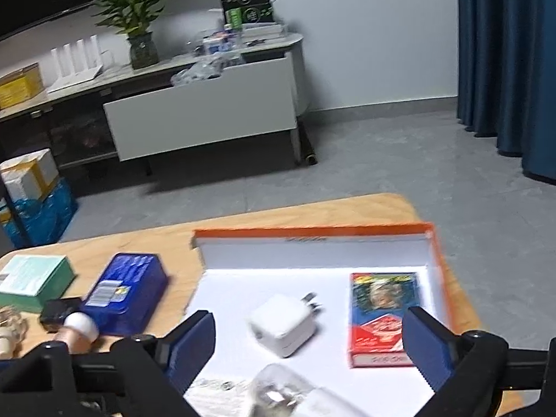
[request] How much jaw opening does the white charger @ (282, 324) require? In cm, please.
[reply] 5.9 centimeters
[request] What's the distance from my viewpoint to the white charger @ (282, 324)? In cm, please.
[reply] 29.5 centimeters
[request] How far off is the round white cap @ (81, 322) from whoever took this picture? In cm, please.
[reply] 31.4 centimeters
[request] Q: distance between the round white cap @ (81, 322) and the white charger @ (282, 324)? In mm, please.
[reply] 183 millimeters
